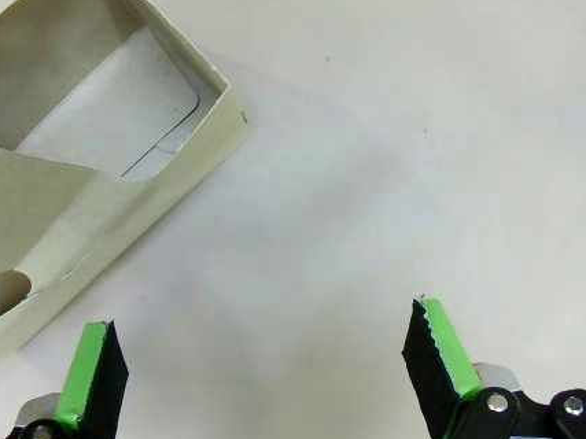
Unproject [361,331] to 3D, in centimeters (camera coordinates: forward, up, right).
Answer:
(23.4, -5.4, 3.4)

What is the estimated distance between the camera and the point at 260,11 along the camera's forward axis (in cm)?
23.8

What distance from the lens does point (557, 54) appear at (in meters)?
0.234

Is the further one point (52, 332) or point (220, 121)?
point (52, 332)

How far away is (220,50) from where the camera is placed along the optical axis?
0.239 meters

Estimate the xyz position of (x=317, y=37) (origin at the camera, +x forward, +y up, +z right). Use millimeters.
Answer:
(237, 90, 14)

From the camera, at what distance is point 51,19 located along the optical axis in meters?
0.176

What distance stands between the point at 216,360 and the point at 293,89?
13.8 centimetres

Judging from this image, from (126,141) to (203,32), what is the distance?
69mm

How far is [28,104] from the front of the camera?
8.55 inches

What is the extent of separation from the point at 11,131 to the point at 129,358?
13.3 cm

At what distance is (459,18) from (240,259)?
6.55 inches

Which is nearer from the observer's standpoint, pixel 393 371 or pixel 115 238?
pixel 115 238

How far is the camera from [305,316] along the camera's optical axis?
23.6 centimetres

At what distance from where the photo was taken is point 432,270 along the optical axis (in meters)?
0.234

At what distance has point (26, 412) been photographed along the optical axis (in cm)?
9.2

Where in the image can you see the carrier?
(128, 227)
